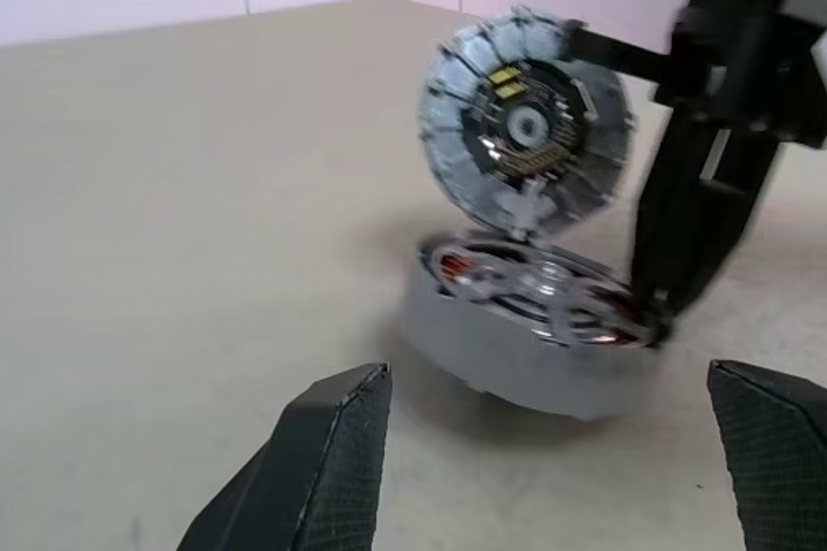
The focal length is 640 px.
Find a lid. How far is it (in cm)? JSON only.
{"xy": [524, 128], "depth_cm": 22.6}
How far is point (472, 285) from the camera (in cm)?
20.1
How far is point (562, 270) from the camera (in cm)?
22.6
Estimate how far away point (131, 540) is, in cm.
17.2
